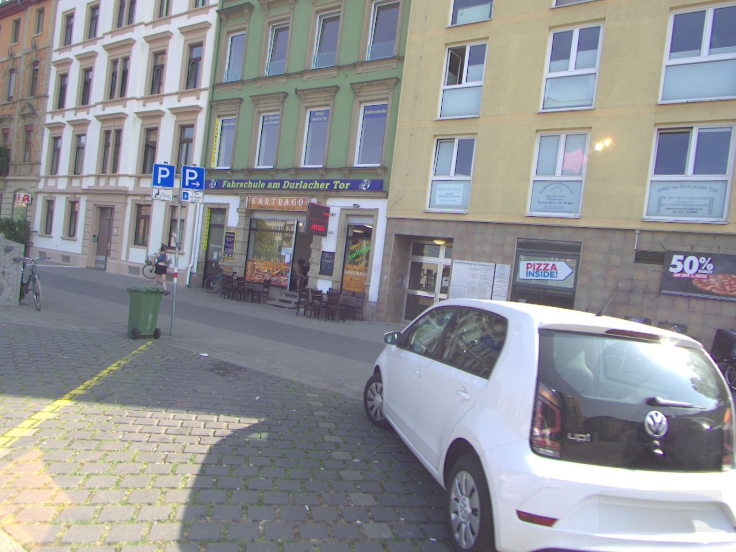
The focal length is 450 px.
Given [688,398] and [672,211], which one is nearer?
[688,398]

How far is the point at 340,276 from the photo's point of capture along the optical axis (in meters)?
15.7

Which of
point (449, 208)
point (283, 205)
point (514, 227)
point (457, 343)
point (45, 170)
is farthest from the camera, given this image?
point (45, 170)

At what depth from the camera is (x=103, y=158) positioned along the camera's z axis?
76.5ft

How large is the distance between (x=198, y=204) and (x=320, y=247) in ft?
24.3

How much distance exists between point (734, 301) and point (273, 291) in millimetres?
13468

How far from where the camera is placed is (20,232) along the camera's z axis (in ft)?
85.5

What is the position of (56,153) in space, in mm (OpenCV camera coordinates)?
(-18119, -6832, 26612)

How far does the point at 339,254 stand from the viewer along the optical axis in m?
15.6

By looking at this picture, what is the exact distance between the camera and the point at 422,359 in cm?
371

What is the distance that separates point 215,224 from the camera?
19.1 metres

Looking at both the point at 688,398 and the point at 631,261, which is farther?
the point at 631,261

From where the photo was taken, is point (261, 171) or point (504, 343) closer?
point (504, 343)

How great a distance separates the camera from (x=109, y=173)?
2278 cm

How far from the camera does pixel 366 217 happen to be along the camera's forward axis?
1536 centimetres

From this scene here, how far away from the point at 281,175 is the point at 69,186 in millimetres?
15150

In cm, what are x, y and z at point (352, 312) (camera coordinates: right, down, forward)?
(-53, 119, 1522)

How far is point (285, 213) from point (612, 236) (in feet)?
36.1

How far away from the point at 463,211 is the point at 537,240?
229 centimetres

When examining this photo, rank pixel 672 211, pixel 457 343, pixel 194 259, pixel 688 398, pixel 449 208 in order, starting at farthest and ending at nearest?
pixel 194 259, pixel 449 208, pixel 672 211, pixel 457 343, pixel 688 398

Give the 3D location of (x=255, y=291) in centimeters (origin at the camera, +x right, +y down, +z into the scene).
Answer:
(-406, 56, 1629)

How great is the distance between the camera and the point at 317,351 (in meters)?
9.02

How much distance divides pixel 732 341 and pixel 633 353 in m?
8.57
